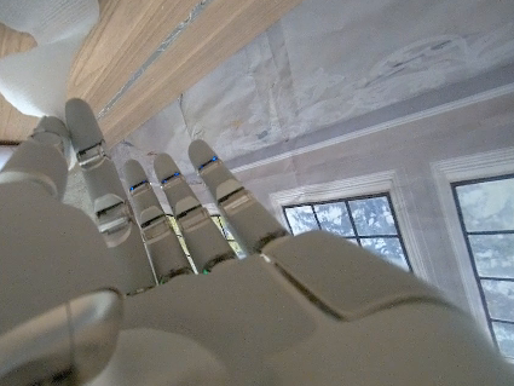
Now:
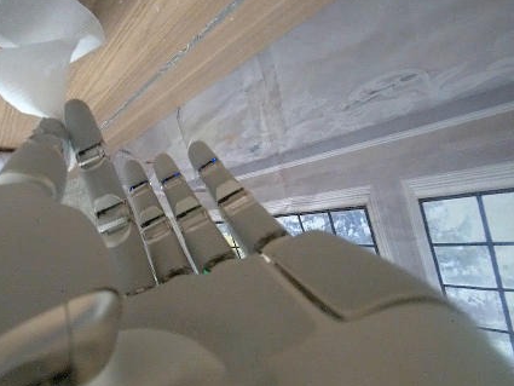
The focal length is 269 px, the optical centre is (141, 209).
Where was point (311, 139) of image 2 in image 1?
[327, 121]
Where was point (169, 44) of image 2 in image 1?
[169, 13]
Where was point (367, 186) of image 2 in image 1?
[390, 171]
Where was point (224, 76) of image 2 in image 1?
[229, 57]
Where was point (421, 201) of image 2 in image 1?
[454, 185]
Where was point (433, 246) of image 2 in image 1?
[467, 235]
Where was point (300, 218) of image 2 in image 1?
[314, 208]
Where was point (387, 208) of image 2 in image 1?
[414, 194]
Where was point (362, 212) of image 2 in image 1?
[384, 199]
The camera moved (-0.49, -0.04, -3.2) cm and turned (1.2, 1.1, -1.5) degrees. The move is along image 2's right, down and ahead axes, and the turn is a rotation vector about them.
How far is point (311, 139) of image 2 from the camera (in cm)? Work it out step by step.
Match in image 1: (327, 121)
Lens distortion: small, but non-square pixels can throw off triangulation
Estimated depth: about 47.7 cm
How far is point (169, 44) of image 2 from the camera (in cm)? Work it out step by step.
Match in image 1: (169, 13)
Lens distortion: small, but non-square pixels can throw off triangulation
Estimated depth: about 28.7 cm
